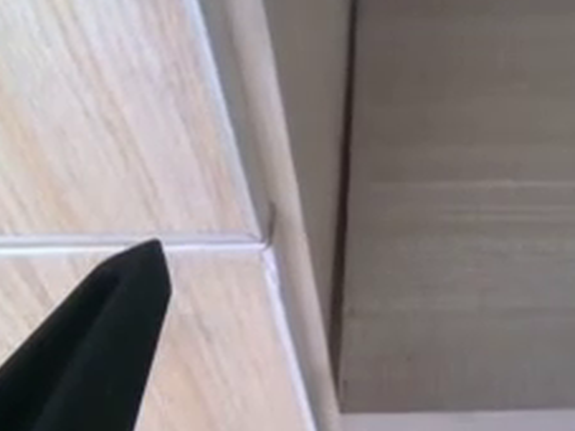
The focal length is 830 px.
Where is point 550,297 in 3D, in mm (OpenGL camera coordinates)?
(125, -39, -379)

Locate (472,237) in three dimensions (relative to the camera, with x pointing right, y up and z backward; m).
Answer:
(0.092, -0.011, -0.405)

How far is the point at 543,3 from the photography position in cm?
51.0

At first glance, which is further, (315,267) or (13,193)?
(315,267)

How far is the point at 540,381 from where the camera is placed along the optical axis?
353 millimetres

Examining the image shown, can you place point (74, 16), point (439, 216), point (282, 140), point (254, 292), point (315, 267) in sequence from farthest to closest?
point (439, 216) → point (315, 267) → point (254, 292) → point (282, 140) → point (74, 16)

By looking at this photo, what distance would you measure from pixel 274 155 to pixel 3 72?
0.080m

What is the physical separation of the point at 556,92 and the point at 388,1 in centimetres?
12.3

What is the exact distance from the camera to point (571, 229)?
402mm

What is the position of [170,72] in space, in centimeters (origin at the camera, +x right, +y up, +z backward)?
(-2.9, 3.6, -22.3)

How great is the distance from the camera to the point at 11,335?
0.335 metres

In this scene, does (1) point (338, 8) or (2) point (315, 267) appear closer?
(2) point (315, 267)

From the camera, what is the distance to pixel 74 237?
28.1cm

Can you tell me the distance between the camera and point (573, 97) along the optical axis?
1.500ft

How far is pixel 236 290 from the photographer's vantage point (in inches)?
11.79

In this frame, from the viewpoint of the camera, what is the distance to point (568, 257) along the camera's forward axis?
1.283 feet

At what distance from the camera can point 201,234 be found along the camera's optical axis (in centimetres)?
27.6

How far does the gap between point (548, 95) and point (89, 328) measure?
1.312 feet

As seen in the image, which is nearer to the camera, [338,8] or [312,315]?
[312,315]

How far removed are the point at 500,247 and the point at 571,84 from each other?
0.409 feet

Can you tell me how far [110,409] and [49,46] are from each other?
133mm

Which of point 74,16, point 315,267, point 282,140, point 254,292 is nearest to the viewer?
point 74,16

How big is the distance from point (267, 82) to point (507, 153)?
0.751 ft
